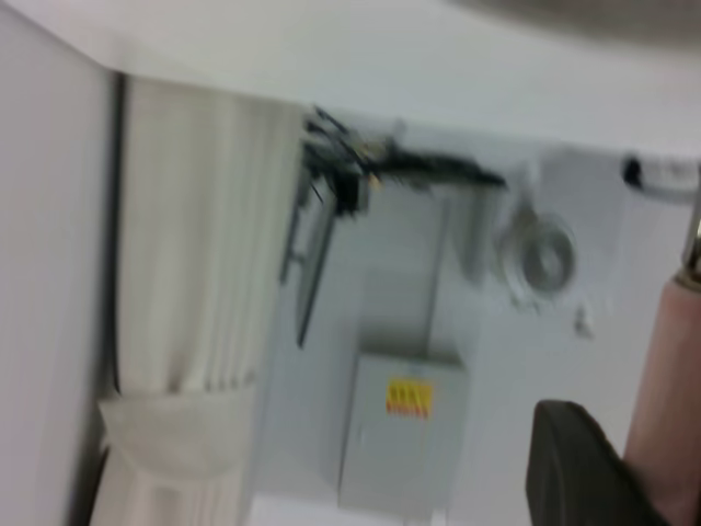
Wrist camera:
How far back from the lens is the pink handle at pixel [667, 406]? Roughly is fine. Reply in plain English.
From where the picture was taken, the pink handle at pixel [667, 406] is about 108 mm away.
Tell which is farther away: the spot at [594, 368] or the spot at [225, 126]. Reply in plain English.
Between the spot at [225, 126] and the spot at [594, 368], the one that lies farther from the camera is the spot at [594, 368].
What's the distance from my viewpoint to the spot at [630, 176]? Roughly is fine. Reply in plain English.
The camera is separated from the spot at [630, 176] by 2176 mm.
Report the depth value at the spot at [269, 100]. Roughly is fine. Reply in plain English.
The spot at [269, 100] lies at roughly 731 mm from the camera.
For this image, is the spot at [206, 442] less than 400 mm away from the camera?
No.
